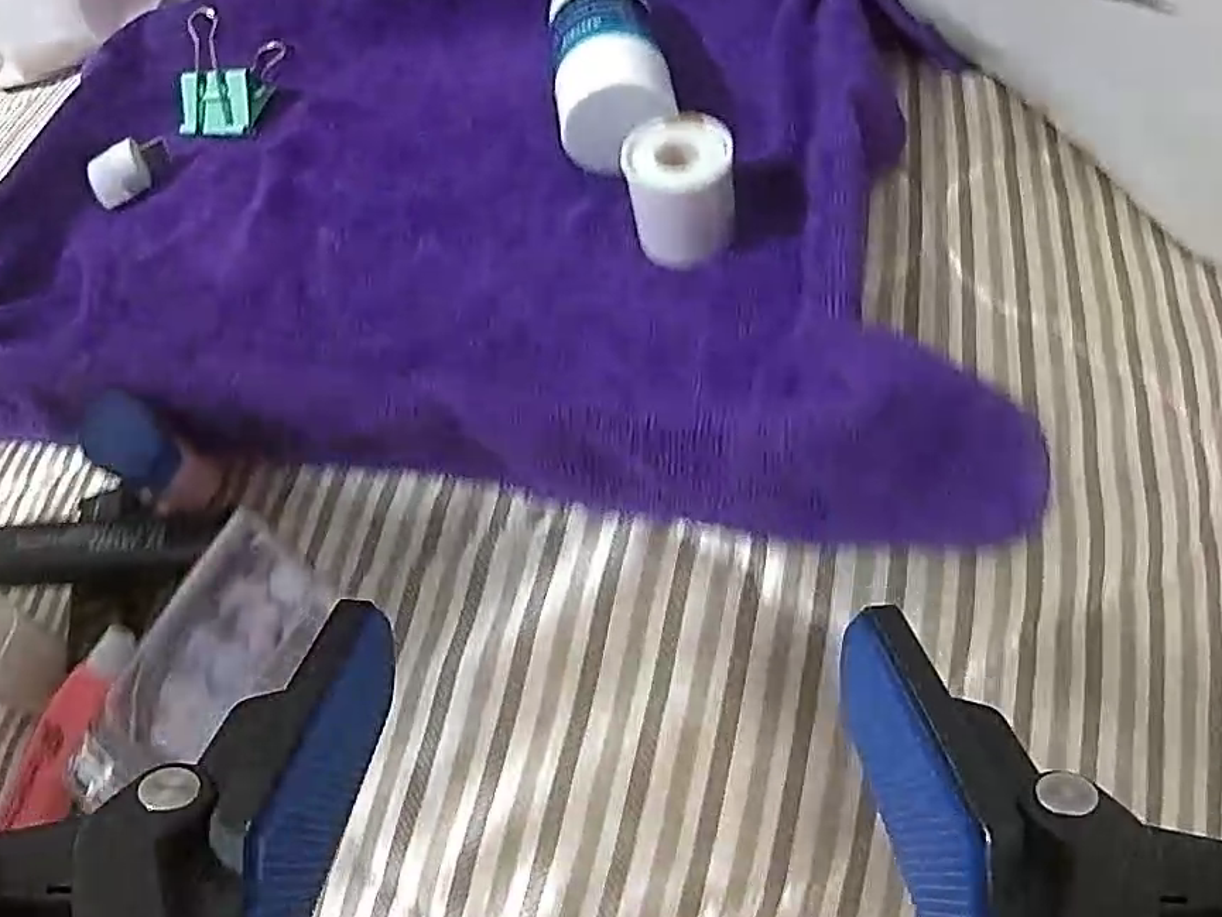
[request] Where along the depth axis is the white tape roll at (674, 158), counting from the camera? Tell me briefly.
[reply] Maybe 229 millimetres.
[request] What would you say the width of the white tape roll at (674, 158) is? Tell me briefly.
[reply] Just about 27 millimetres.
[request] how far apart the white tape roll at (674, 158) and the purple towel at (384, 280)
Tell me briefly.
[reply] My estimate is 94 millimetres.
